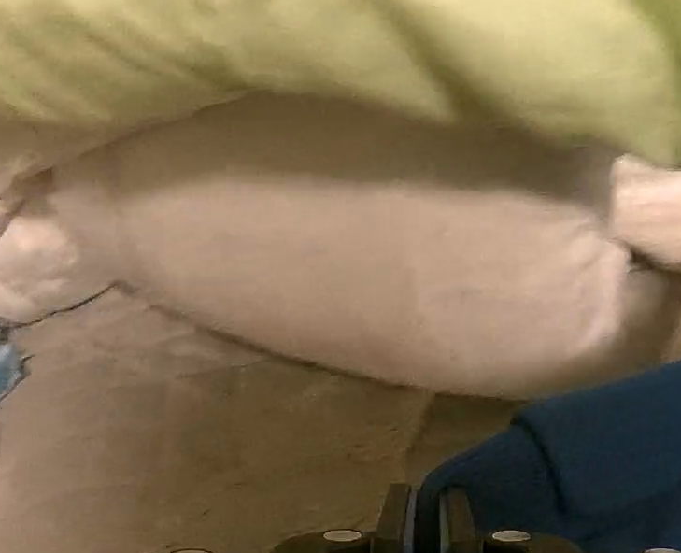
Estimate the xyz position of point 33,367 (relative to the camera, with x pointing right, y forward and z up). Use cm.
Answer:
(-23.1, 47.9, -6.2)

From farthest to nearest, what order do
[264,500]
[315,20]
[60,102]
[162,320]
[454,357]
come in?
[162,320], [264,500], [454,357], [60,102], [315,20]

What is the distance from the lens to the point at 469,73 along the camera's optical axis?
0.16 metres

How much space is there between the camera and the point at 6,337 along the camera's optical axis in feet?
1.71

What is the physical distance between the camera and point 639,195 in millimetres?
324

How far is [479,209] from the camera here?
0.780 ft

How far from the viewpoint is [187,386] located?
1.312 ft

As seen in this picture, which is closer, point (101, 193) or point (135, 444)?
point (101, 193)

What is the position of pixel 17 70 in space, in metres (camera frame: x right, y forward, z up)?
(-0.109, 0.207, 0.070)

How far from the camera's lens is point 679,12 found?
0.467ft

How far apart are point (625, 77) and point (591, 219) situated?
96mm

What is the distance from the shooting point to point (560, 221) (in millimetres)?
239

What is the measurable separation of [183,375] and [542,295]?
0.24 m

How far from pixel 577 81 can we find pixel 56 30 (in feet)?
0.48

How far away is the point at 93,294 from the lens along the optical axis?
50.6cm

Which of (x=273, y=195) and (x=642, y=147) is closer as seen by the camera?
(x=642, y=147)

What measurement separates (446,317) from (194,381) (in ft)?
0.62

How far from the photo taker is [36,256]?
0.46 meters

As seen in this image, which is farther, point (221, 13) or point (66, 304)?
point (66, 304)

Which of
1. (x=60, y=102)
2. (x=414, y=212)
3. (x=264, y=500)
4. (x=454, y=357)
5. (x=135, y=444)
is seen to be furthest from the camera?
(x=135, y=444)

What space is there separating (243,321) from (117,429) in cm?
12.3

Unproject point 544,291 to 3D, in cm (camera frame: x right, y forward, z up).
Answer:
(7.6, 25.2, -0.5)

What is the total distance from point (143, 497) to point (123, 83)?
0.765 ft
